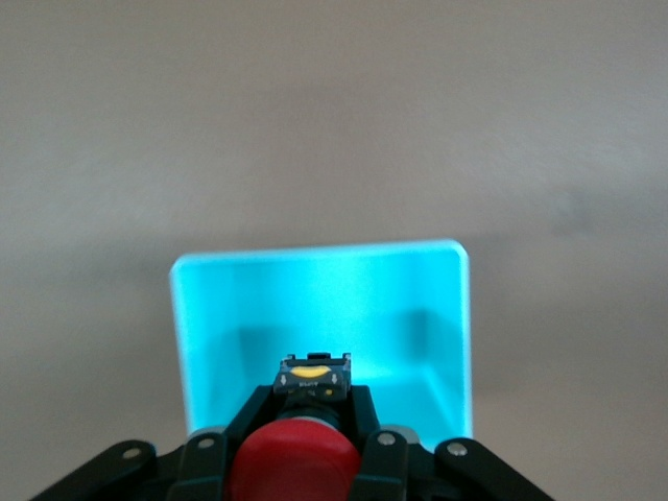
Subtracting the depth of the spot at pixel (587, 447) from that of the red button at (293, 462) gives -0.17 metres.
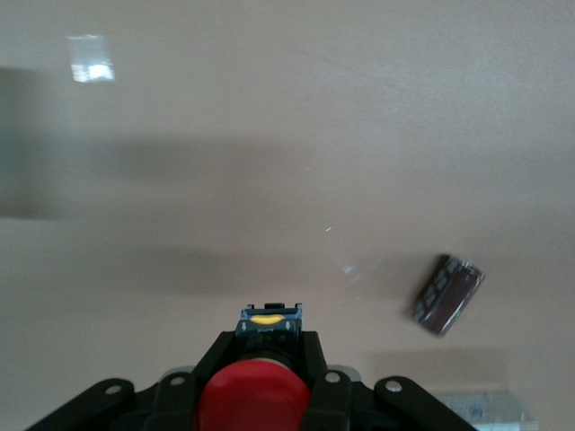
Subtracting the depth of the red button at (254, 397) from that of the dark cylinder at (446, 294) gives 0.17 metres.
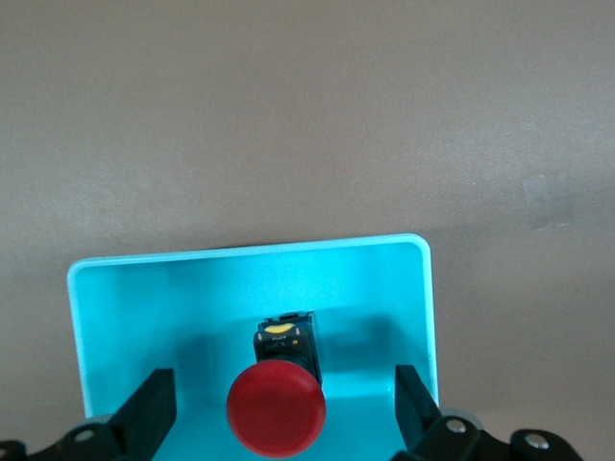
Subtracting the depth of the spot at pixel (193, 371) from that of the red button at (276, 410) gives -0.08 metres.
